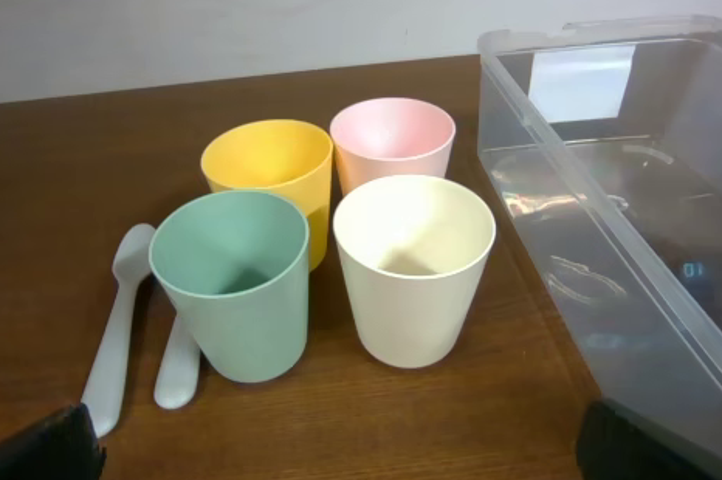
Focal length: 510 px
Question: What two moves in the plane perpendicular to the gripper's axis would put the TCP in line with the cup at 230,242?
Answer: 6.3 cm to the left / 4.7 cm down

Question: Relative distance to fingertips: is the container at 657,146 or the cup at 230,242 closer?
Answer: cup

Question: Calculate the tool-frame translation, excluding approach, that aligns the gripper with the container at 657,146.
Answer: 26.6 cm to the right / 3.5 cm down

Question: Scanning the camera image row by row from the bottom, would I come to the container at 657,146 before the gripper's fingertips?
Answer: no

